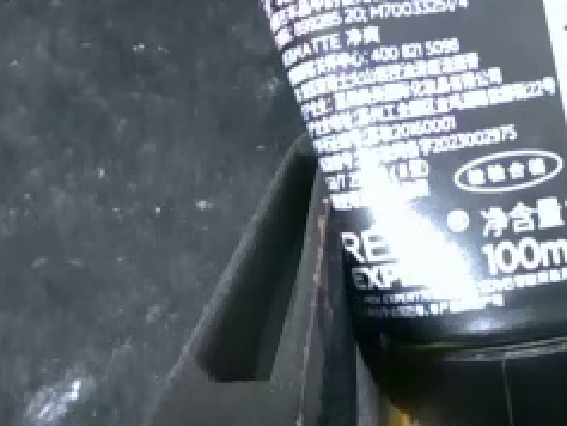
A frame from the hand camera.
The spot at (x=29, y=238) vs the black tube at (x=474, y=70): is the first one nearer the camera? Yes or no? no
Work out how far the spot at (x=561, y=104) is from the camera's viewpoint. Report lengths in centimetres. around 8.4cm
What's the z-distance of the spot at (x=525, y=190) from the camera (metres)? around 0.085m
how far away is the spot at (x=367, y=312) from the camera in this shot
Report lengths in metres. around 0.095m
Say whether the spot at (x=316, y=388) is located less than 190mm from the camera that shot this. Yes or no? yes
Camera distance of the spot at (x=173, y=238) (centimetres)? around 13.7cm
